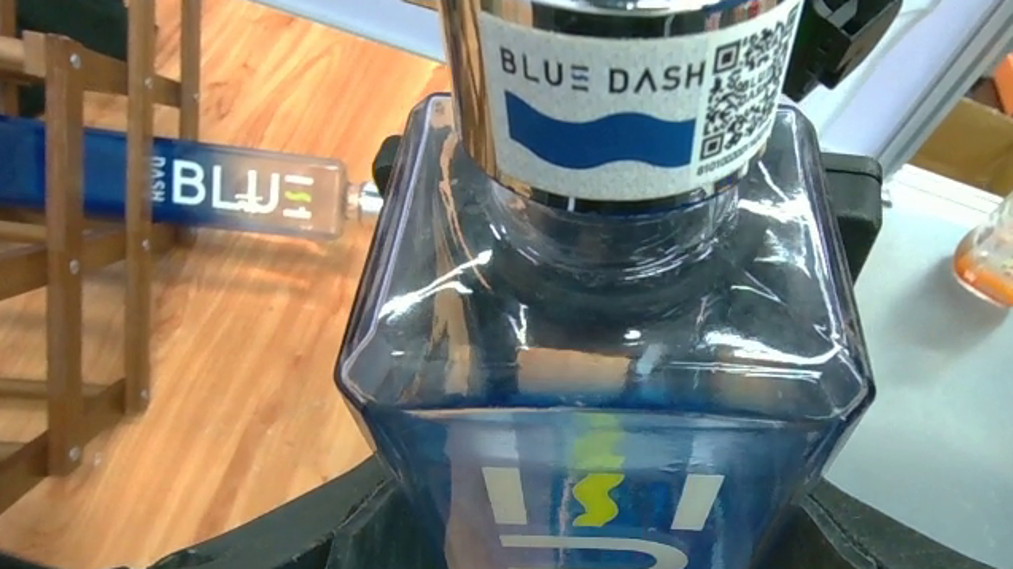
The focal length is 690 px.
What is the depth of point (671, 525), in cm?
8.9
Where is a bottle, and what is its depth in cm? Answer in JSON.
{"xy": [603, 379], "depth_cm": 7.0}
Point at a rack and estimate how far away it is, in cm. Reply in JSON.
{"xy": [64, 245], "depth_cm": 35.1}
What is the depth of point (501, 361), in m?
0.07
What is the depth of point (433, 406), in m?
0.07
